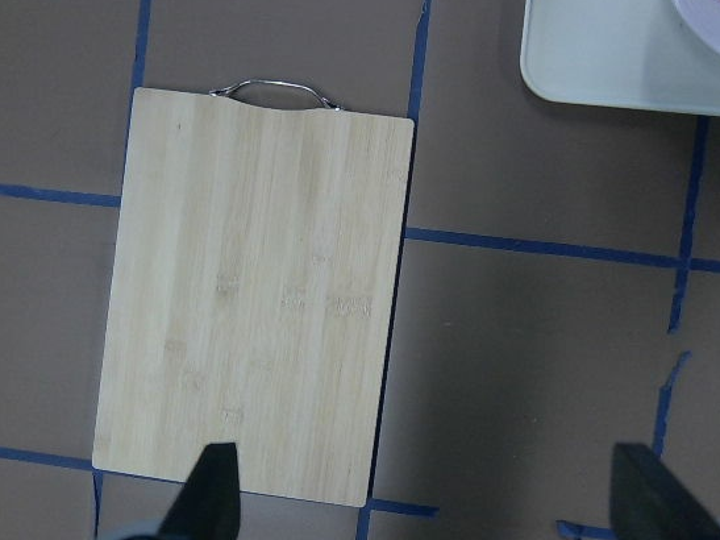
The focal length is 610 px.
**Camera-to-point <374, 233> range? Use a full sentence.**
The distance from the camera to point <374, 233> is 20.4 in.

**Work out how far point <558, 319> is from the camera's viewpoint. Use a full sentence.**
The camera sees point <558, 319> at a depth of 20.4 in.

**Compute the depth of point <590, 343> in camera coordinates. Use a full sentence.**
The distance between the lens and point <590, 343> is 20.3 in.

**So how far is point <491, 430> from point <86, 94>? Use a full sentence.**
Taking depth into account, point <491, 430> and point <86, 94> are 18.1 in apart.

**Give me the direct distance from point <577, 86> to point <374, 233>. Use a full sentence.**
Taking depth into account, point <577, 86> and point <374, 233> are 8.2 in apart.

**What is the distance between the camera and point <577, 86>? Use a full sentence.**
The camera is separated from point <577, 86> by 19.9 in.

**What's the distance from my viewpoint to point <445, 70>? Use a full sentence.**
In camera coordinates, point <445, 70> has a depth of 20.2 in.

